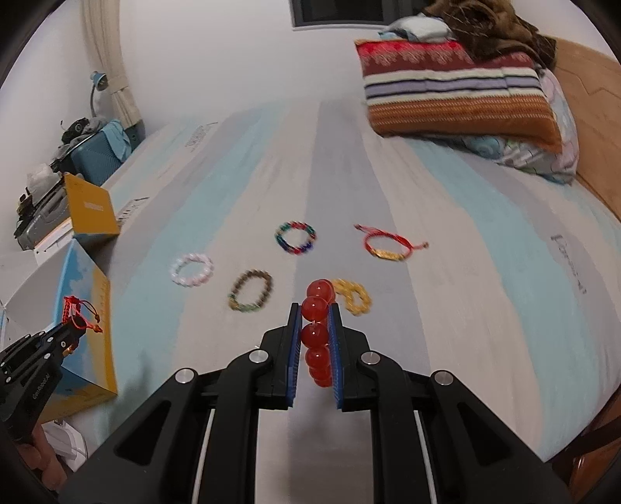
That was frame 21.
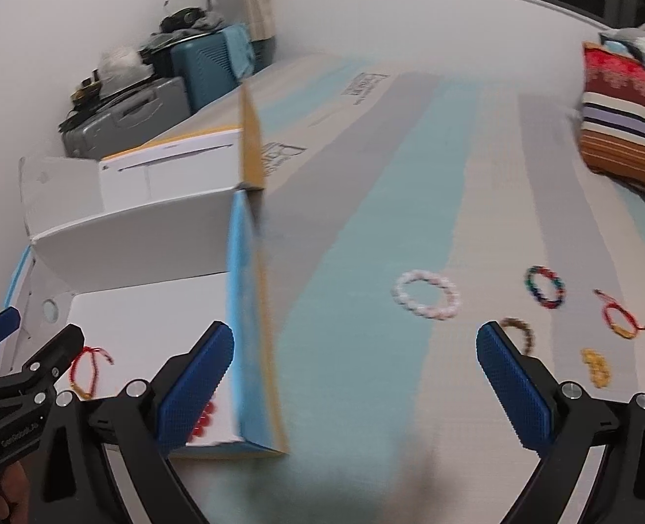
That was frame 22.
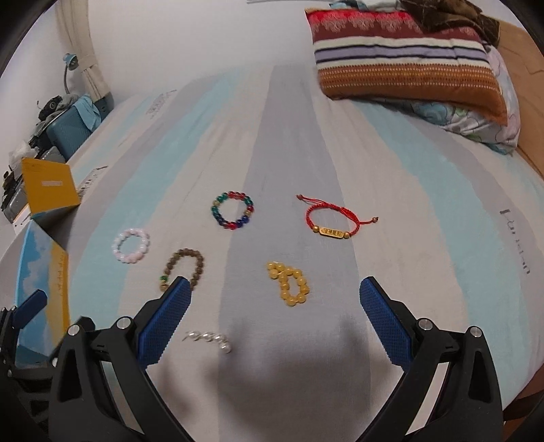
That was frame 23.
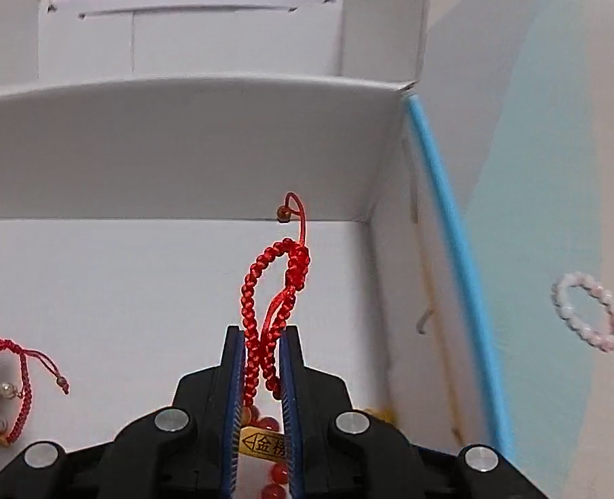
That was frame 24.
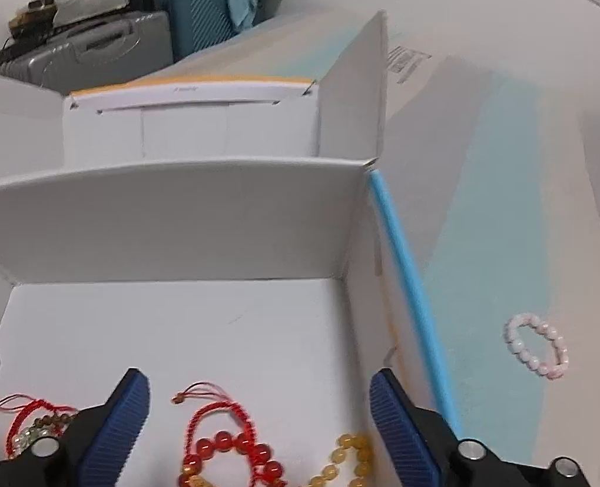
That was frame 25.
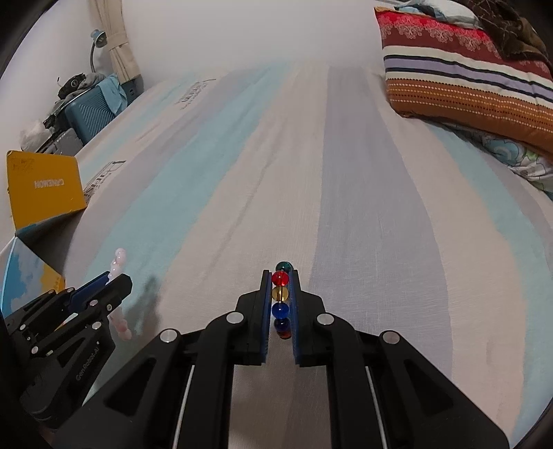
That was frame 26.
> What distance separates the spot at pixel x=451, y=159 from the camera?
Approximately 33.0 cm.
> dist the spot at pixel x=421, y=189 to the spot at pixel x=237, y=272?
Approximately 28.3 cm.
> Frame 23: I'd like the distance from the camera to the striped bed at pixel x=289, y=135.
Approximately 43.3 cm.
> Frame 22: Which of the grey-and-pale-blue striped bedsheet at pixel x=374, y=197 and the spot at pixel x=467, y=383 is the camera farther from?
The grey-and-pale-blue striped bedsheet at pixel x=374, y=197.
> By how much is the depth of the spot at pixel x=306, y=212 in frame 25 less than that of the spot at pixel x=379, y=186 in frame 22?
23.8 cm.
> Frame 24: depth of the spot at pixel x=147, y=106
Approximately 21.1 cm.
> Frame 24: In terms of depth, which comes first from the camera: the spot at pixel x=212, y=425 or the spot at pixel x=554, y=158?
The spot at pixel x=212, y=425.
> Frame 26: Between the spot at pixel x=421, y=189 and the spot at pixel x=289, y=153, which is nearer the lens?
The spot at pixel x=421, y=189.
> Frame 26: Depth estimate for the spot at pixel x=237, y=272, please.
Approximately 20.4 cm.
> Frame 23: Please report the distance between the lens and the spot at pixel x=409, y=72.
Approximately 40.0 cm.
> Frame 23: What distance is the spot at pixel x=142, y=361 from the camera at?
Approximately 5.2 cm.
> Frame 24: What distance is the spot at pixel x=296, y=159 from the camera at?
Approximately 25.5 cm.
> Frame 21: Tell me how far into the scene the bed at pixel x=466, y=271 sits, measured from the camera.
Approximately 28.5 cm.
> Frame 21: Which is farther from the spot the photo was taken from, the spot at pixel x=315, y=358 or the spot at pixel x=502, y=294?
The spot at pixel x=502, y=294.
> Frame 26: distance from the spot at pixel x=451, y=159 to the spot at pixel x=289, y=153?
Approximately 34.9 cm.
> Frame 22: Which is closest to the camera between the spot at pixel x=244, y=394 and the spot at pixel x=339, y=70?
The spot at pixel x=244, y=394.
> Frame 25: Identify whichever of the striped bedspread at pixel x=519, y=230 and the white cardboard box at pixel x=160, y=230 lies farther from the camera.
The striped bedspread.
